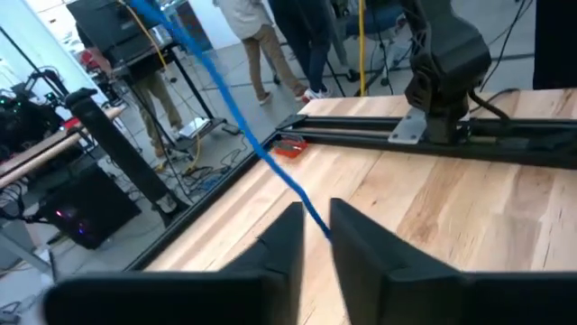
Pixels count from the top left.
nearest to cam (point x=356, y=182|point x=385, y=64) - Point x=356, y=182.
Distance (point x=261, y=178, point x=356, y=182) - 0.20 meters.
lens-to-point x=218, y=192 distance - 0.60 meters.
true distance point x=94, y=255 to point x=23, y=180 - 0.72 meters.
